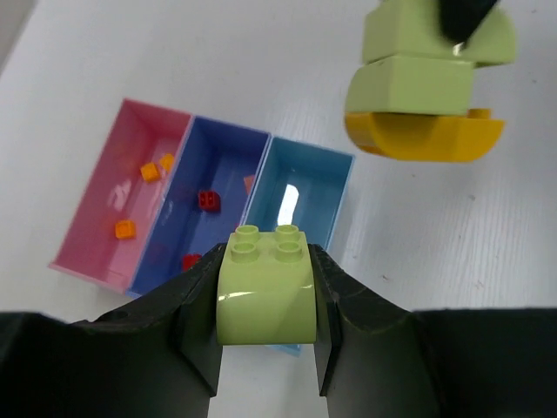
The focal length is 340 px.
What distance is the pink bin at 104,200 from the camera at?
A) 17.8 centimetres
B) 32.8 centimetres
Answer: B) 32.8 centimetres
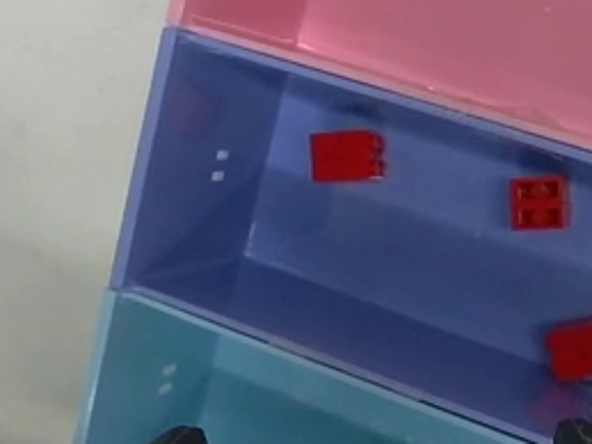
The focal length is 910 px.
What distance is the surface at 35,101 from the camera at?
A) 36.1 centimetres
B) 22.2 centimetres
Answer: A) 36.1 centimetres
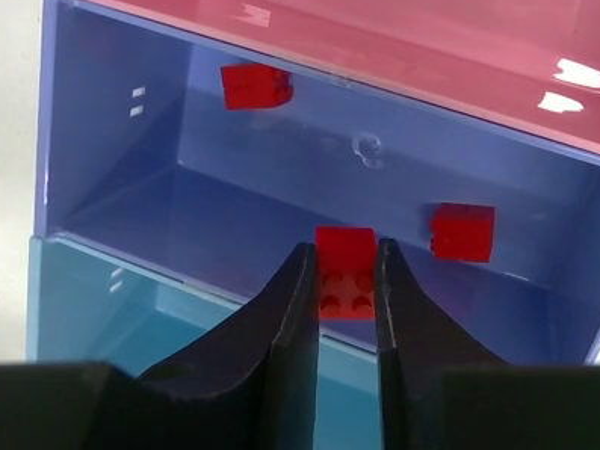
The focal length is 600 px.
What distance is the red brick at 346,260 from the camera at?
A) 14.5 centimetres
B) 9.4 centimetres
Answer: A) 14.5 centimetres
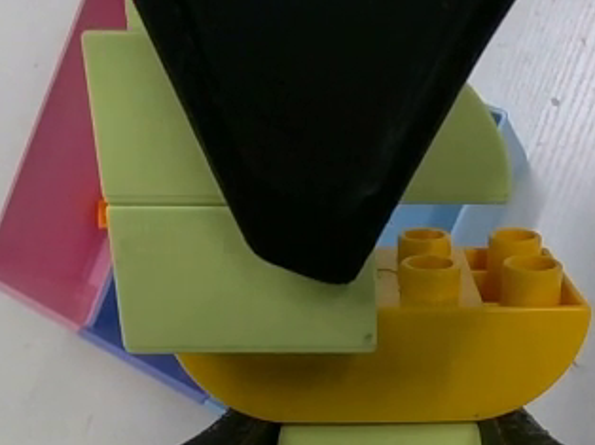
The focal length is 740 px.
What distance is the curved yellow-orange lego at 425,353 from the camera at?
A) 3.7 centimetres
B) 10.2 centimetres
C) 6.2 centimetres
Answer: B) 10.2 centimetres
